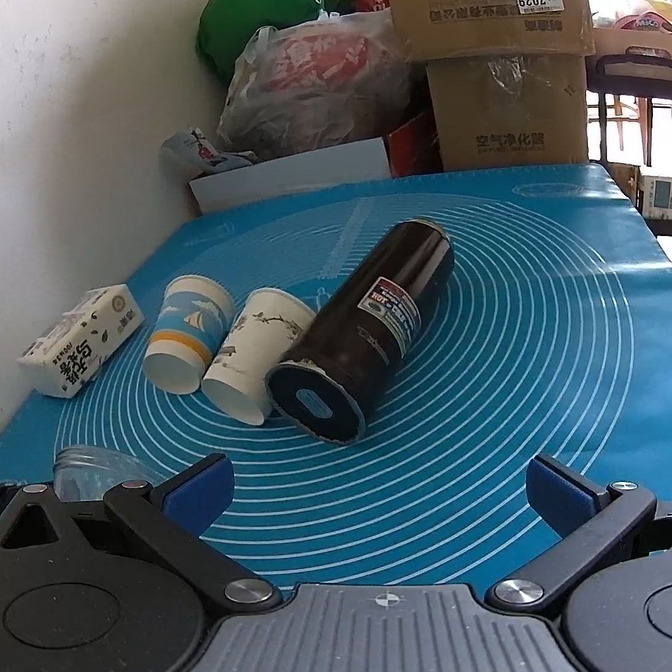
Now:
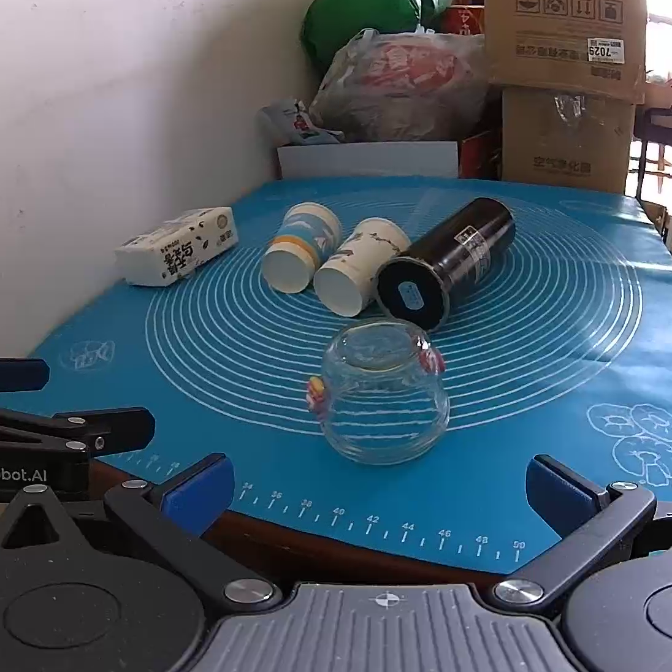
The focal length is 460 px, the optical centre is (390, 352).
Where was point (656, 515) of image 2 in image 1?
on the gripper
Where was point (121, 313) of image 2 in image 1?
[33, 436]
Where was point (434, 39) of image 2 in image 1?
[339, 23]
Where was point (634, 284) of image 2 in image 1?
[618, 301]
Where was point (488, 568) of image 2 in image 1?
out of view
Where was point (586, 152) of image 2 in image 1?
[536, 120]
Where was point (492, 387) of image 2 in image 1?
[433, 526]
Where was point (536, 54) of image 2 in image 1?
[455, 18]
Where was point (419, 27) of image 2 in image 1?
[322, 13]
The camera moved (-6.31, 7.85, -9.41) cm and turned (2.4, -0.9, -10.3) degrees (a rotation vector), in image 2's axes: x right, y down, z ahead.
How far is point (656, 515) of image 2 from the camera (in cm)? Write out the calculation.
Match in image 1: it moves with the camera, so can't triangulate
Estimated depth ≈ 8.1 cm
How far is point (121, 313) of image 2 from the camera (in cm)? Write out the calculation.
Match in image 1: (33, 436)
Lens distortion: too large to triangulate
Estimated depth ≈ 45.4 cm
